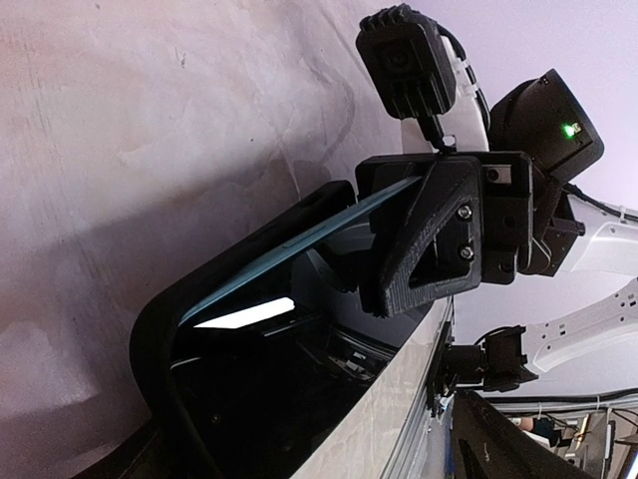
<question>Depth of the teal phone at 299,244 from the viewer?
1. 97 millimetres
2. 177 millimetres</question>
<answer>1. 97 millimetres</answer>
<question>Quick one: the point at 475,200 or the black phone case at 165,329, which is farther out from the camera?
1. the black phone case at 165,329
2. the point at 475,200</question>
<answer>2. the point at 475,200</answer>
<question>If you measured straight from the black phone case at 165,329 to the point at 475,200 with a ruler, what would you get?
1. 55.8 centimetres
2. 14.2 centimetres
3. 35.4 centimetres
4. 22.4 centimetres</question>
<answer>2. 14.2 centimetres</answer>
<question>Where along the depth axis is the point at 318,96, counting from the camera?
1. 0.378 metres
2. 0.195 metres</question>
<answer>2. 0.195 metres</answer>
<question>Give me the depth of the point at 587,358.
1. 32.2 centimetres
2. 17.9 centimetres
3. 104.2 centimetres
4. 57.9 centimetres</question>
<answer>4. 57.9 centimetres</answer>
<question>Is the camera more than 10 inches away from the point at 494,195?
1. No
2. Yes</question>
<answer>1. No</answer>
